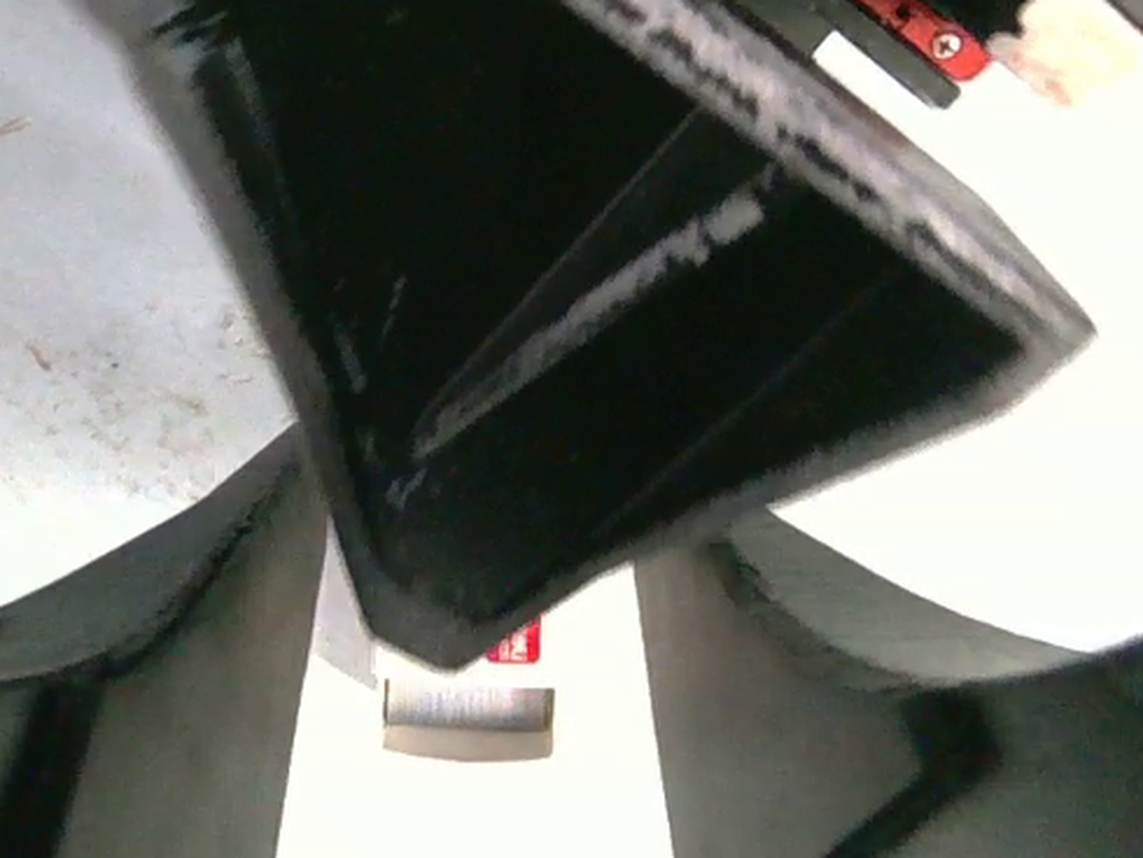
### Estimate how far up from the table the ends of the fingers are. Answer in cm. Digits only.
1.7

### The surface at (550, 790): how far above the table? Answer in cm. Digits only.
0.0

